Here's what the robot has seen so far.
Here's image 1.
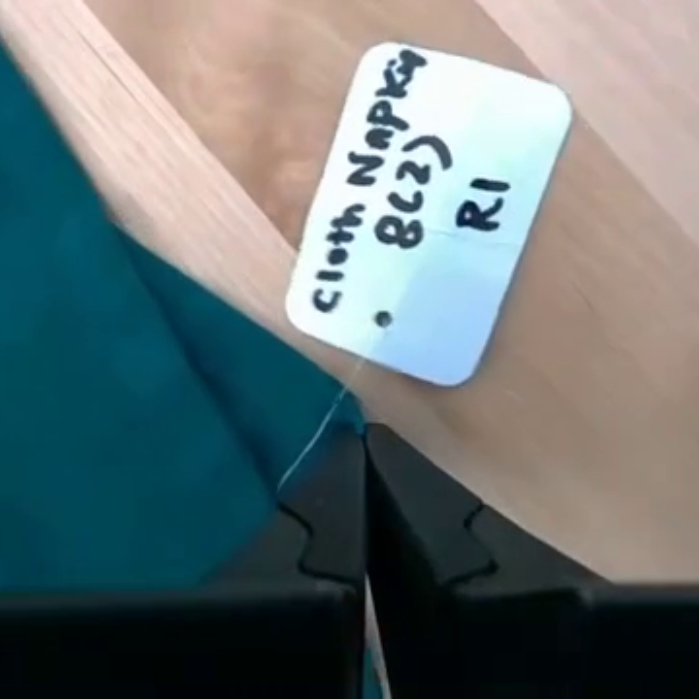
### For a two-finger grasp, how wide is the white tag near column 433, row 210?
1.4 inches

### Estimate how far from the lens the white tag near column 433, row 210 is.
4.1 inches

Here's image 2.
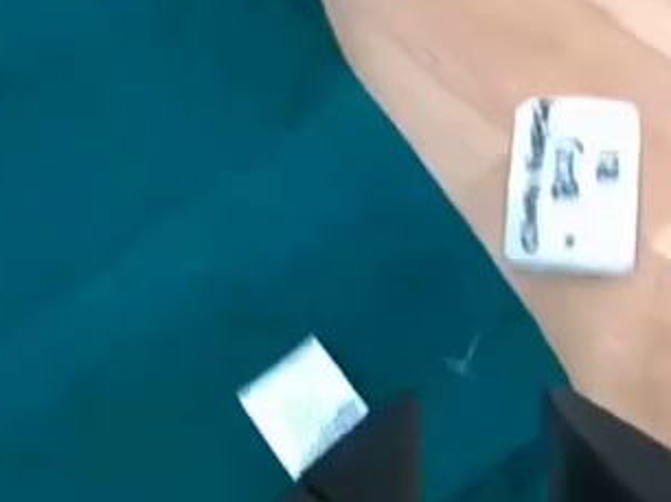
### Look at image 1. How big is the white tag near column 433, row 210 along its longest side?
2.0 inches

